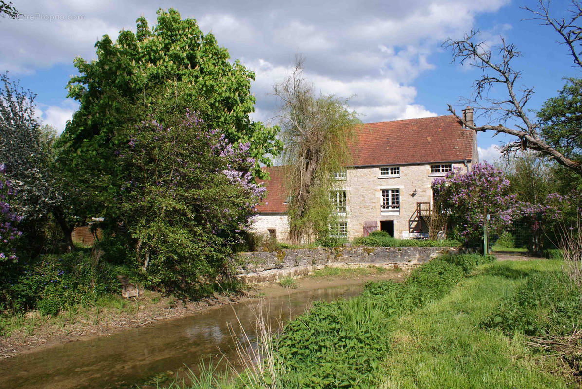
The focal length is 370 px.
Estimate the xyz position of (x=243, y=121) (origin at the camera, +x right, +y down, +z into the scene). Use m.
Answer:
(-2.08, -3.15, 16.02)

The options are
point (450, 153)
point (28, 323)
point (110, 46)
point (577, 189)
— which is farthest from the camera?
point (450, 153)

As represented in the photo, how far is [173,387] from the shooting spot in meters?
6.51

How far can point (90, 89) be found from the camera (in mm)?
13898

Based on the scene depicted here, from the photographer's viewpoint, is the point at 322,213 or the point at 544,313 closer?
the point at 544,313

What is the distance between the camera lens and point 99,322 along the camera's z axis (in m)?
10.2

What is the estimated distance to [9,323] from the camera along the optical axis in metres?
8.83

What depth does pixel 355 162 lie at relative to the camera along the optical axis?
29.8 meters

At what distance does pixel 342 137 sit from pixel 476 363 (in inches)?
683

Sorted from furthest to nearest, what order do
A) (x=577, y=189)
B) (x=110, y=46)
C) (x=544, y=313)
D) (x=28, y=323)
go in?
(x=577, y=189), (x=110, y=46), (x=28, y=323), (x=544, y=313)

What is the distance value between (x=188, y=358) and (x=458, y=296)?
683 centimetres

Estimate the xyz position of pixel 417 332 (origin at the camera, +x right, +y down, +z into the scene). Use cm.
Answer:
(235, 256, 685)

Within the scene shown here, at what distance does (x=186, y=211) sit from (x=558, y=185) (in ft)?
98.2

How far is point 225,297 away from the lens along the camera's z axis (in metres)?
14.1

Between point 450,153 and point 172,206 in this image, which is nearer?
point 172,206

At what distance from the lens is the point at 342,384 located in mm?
4707

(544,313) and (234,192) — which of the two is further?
(234,192)

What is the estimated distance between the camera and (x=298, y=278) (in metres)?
18.8

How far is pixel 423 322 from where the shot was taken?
24.2 feet

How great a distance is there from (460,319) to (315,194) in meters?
14.2

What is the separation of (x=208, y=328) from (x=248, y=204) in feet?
15.4

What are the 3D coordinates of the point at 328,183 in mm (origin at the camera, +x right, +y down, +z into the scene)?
(2196, -638, 21516)

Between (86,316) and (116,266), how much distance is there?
2207 millimetres
